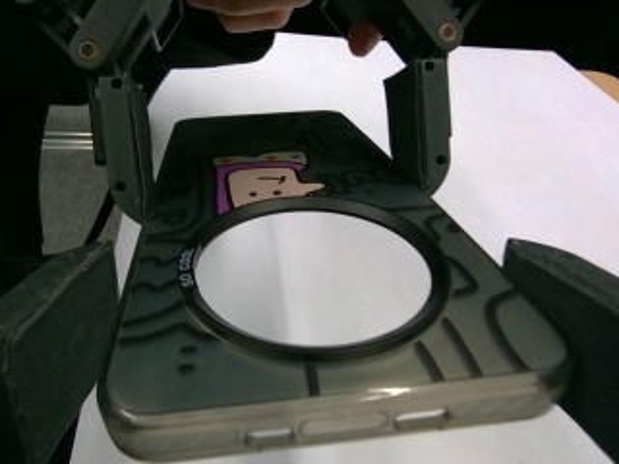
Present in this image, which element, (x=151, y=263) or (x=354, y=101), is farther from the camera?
(x=354, y=101)

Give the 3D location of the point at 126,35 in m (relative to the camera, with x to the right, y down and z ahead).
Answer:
(-0.043, -0.046, 0.095)

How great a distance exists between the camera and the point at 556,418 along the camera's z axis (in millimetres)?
215

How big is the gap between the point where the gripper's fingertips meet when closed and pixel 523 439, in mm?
164

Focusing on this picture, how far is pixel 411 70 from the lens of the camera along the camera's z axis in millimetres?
111

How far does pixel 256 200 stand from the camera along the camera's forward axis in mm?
115

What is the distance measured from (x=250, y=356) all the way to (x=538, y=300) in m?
0.061

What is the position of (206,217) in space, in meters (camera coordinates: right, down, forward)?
(-0.026, -0.004, 0.104)

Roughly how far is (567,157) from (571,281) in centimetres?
37.2

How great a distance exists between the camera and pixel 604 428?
7.6cm

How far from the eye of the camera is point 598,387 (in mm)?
76

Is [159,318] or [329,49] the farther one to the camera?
[329,49]

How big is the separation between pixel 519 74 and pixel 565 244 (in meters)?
0.295

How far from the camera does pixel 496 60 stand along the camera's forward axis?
0.543 meters

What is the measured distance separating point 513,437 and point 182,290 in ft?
0.644

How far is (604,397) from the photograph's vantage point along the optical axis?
7.5cm

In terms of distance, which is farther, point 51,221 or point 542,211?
point 51,221

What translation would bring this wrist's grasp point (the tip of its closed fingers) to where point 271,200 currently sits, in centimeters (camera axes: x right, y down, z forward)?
(-0.8, -1.5, 0.0)

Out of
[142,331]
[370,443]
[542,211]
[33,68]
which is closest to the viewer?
[142,331]

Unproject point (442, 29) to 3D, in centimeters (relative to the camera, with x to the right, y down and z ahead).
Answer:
(3.3, -5.1, 10.9)

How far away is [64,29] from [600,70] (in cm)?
159.4

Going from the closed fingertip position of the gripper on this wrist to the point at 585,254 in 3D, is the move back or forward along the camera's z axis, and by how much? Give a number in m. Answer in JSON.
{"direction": "forward", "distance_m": 0.194}

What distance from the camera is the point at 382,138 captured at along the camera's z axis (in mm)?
372

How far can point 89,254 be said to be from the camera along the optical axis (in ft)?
0.280

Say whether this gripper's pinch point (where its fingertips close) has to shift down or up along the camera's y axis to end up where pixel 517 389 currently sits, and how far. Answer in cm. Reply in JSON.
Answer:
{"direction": "down", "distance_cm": 1.8}

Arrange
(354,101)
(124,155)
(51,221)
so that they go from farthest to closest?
(51,221), (354,101), (124,155)

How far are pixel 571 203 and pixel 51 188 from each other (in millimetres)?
1265
